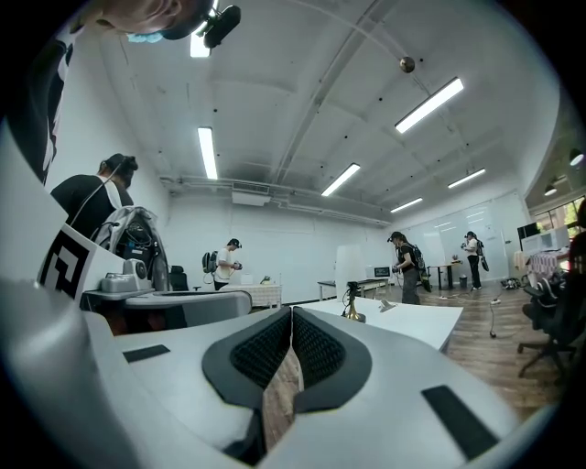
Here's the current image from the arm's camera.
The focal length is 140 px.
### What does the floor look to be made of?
Wood planks

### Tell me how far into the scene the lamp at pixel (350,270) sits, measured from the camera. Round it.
0.6 m

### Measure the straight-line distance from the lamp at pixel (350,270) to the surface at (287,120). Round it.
2.5 m

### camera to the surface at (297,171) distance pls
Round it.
3.4 m

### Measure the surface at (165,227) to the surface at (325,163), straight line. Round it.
4.3 m

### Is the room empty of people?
No, several people are there.

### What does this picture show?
A fisheye view past dark gripper fingers into a bright white room where several people, some wearing backpacks and headgear, stand near tables.

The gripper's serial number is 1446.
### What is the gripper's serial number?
1446

